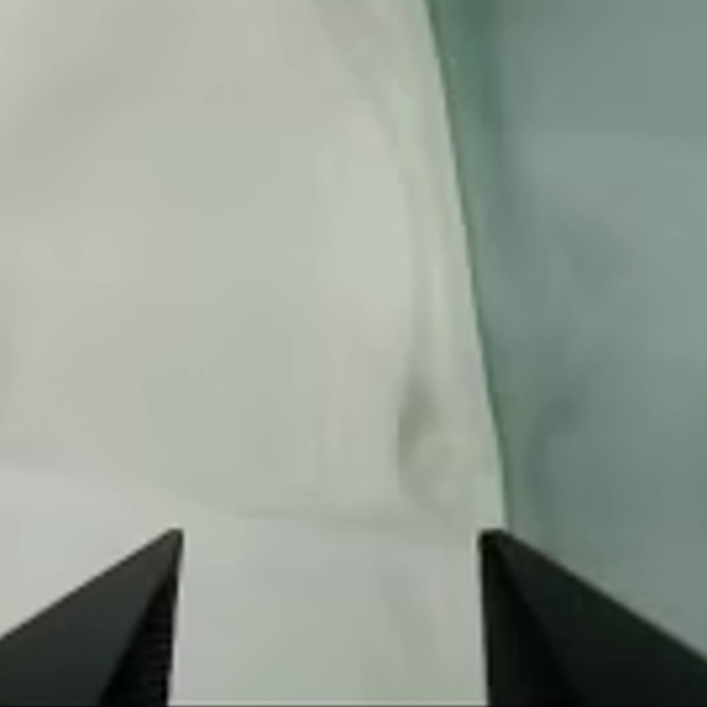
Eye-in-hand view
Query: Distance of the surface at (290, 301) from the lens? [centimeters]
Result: 25.2 centimeters.
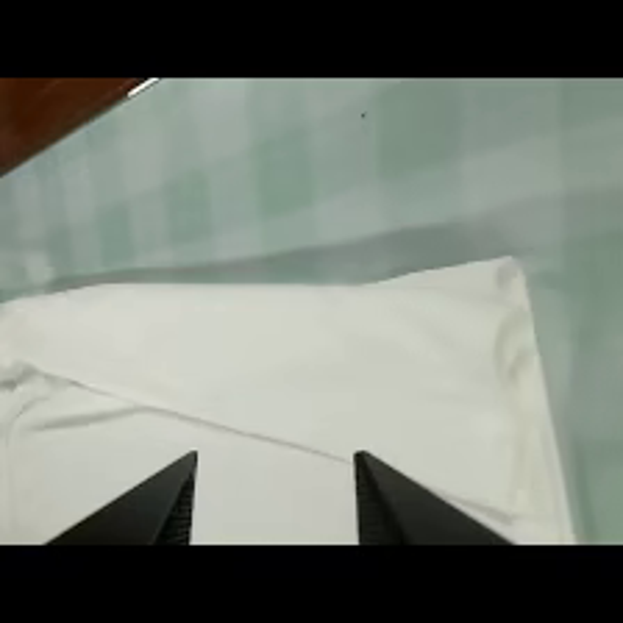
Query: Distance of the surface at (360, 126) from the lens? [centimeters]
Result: 29.7 centimeters.
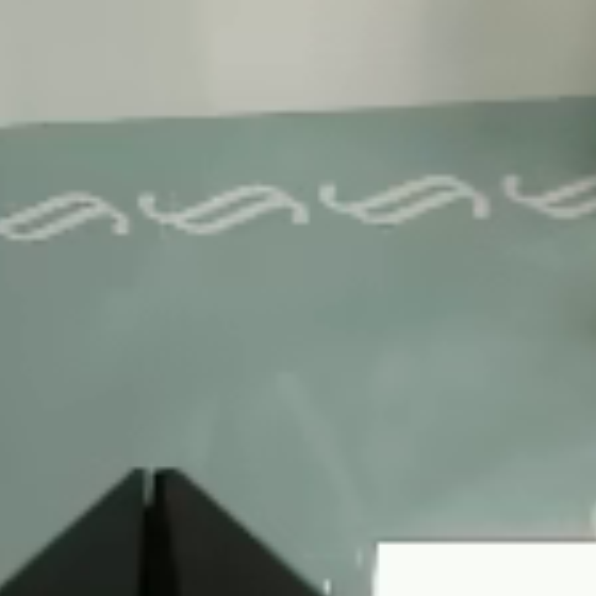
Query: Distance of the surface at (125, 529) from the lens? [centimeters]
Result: 16.7 centimeters.
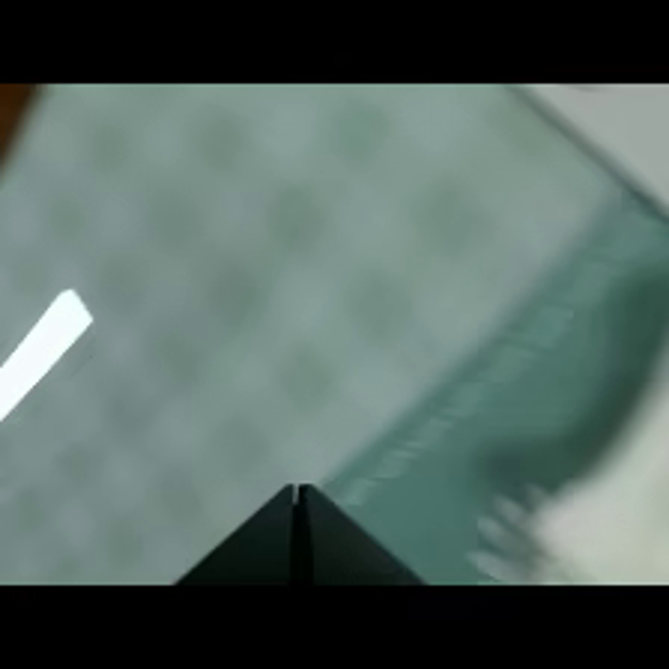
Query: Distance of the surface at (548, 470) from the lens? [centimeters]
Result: 40.6 centimeters.
